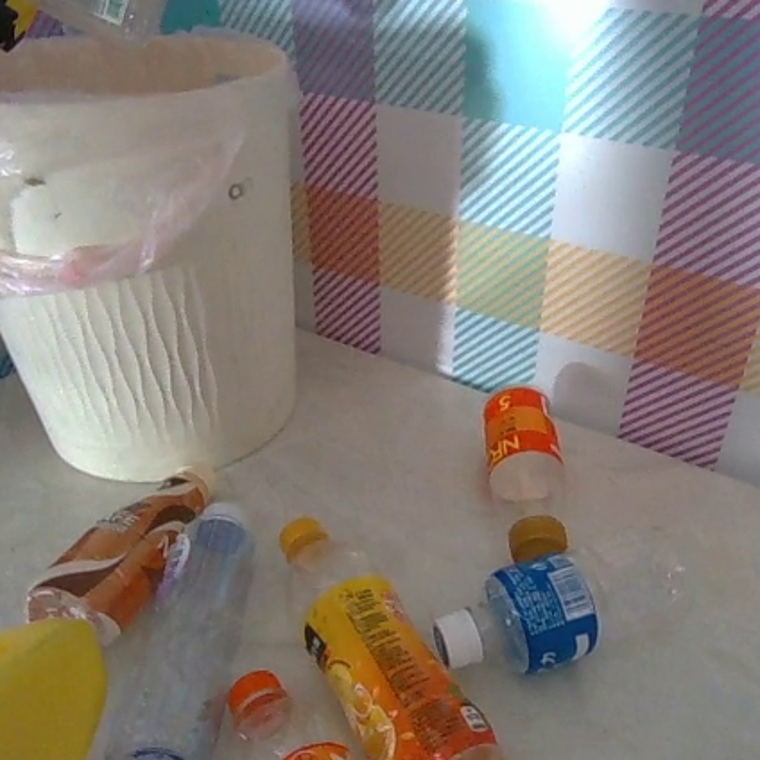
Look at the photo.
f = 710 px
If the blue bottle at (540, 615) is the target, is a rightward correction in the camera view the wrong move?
no
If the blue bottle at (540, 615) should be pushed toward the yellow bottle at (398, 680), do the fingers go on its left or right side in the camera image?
right
